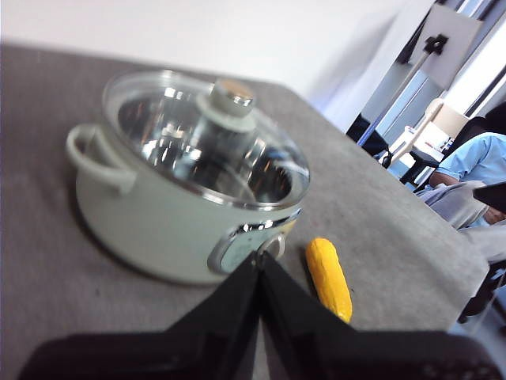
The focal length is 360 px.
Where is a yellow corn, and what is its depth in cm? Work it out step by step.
Position in the image: (322, 259)
Endpoints: (315, 285), (343, 276)
Size in the image = √((343 − 315)² + (285 − 276)²) = 29 px
Real size ≈ 4.1 cm
Distance from the camera = focal length × real size / size in the image = 360 × 4.1 / 29 = 50.9 cm
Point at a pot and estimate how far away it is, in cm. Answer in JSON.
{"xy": [206, 197], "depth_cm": 30.0}
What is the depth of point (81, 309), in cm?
32.2
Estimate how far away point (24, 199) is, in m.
0.381
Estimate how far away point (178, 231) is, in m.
0.319
